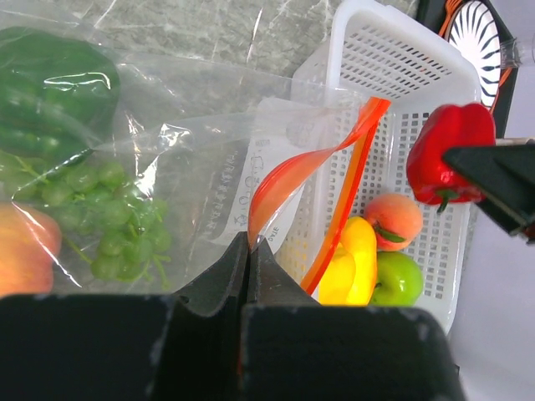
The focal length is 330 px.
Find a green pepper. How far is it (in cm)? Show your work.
Pixel: (60, 87)
Edges: (60, 37), (60, 161)
Apparent span = 161 - 37 = 124 px
True span ≈ 9.4 cm
Depth = focal length · true span / apparent span = 330 · 9.4 / 124 = 25.0 cm
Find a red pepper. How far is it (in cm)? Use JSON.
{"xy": [452, 125], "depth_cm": 28.1}
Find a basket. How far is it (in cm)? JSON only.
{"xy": [379, 53], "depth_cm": 33.9}
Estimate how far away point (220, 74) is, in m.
0.321
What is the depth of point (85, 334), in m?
0.031
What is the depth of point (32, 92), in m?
0.233
